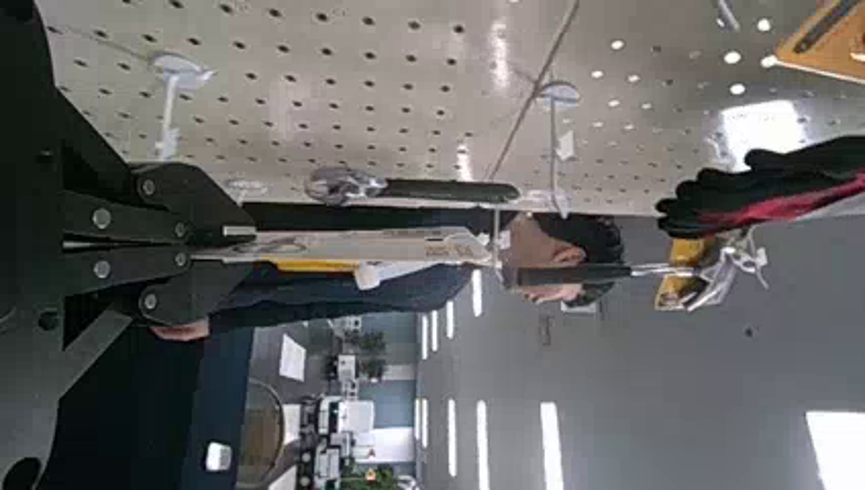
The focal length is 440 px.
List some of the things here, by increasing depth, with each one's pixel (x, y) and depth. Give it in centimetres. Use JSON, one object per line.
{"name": "black red glove", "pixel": [778, 186], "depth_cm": 31.1}
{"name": "metal pegboard hook", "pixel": [178, 74], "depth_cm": 31.8}
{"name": "white pegboard", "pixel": [411, 88], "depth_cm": 34.1}
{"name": "metal pegboard hook", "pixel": [555, 94], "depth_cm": 34.5}

